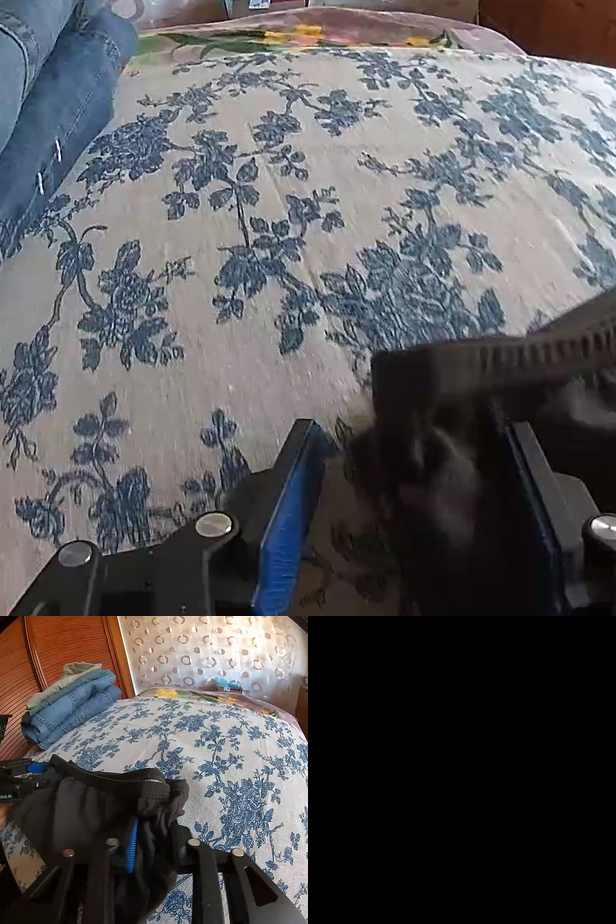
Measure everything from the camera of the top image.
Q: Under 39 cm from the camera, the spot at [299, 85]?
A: yes
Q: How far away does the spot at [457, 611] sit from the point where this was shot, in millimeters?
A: Close to 93 mm.
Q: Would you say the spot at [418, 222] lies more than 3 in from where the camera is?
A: yes
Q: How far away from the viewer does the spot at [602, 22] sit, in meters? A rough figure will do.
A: About 1.24 m from the camera.
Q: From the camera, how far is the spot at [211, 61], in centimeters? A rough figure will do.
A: The depth is 30 cm.
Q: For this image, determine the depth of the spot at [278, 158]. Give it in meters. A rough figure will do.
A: Around 0.22 m.
